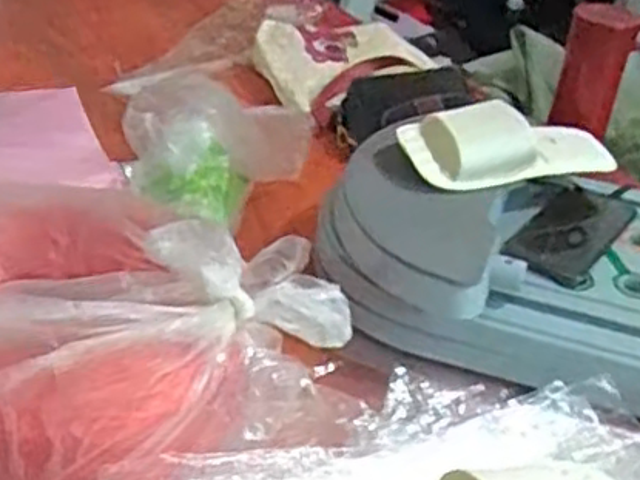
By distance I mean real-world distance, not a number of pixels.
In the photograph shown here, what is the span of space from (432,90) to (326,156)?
0.491 ft

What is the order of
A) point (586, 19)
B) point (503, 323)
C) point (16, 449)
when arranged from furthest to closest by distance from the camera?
point (586, 19), point (503, 323), point (16, 449)

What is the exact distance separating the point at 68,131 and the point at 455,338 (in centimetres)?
47.7

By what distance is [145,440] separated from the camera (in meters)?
0.54

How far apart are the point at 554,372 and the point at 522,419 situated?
5.6 cm

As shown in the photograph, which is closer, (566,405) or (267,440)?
(267,440)

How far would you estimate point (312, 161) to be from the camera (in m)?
1.02

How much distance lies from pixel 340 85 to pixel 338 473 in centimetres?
58.4

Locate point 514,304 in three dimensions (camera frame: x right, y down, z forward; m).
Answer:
(0.159, 0.053, 0.704)

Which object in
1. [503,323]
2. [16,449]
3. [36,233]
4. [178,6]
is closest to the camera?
[16,449]

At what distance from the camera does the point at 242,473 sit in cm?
57.2

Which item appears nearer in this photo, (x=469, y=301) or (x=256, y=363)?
(x=256, y=363)

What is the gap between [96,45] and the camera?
4.316ft

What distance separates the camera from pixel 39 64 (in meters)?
1.34

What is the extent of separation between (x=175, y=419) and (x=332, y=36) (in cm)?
72.5

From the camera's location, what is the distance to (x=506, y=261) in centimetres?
71.5

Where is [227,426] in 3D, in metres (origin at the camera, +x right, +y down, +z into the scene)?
(-0.062, 0.124, 0.566)

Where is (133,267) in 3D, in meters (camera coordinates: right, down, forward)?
(-0.136, 0.020, 0.619)

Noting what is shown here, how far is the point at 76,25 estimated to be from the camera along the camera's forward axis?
1.30m

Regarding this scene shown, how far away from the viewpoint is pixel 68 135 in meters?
0.91

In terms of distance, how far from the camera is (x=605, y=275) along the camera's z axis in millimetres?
751

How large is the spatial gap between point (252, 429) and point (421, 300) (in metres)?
0.21

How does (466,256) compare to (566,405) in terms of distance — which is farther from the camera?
(466,256)
